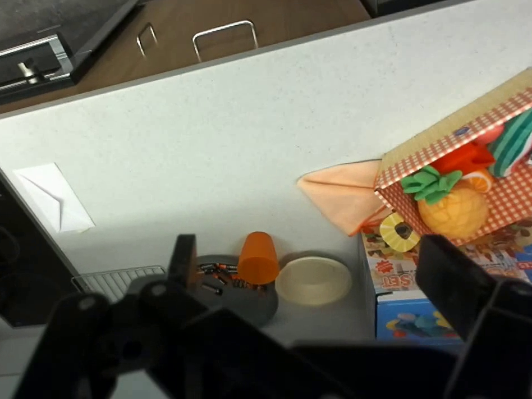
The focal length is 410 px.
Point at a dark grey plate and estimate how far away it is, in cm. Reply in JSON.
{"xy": [250, 310], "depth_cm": 94.9}
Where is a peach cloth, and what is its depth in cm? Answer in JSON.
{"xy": [345, 191], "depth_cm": 71.0}
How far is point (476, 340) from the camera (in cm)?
8.9
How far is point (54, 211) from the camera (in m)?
0.836
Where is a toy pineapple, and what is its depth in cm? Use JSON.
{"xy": [455, 211], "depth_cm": 60.1}
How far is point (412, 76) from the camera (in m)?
0.595
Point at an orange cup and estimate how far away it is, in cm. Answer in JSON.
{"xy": [258, 257], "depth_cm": 75.0}
